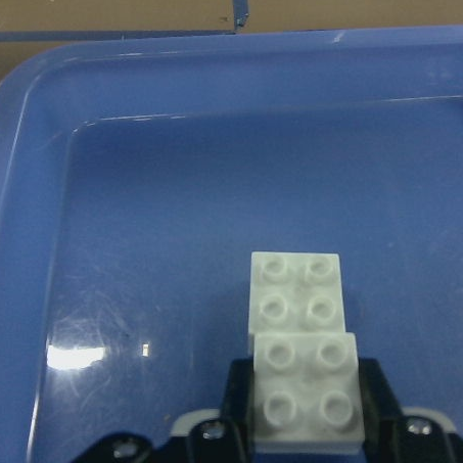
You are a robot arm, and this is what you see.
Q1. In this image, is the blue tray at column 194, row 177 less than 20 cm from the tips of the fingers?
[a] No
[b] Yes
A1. [b] Yes

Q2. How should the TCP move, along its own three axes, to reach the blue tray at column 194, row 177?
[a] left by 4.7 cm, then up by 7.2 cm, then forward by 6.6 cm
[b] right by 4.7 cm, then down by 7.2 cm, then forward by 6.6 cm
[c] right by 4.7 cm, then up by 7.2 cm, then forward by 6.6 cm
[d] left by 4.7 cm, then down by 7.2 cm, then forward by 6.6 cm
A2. [a] left by 4.7 cm, then up by 7.2 cm, then forward by 6.6 cm

